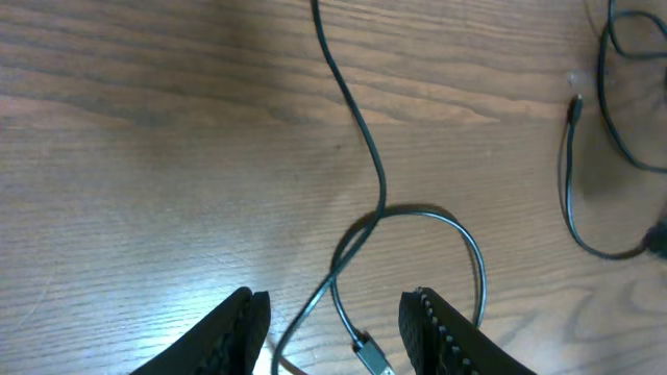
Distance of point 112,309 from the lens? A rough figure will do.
about 19 centimetres
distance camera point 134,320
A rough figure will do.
about 19 centimetres
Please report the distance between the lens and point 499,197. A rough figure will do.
about 30 centimetres
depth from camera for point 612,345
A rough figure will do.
about 36 centimetres
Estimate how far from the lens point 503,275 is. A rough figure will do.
about 30 centimetres
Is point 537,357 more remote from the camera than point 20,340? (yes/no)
yes
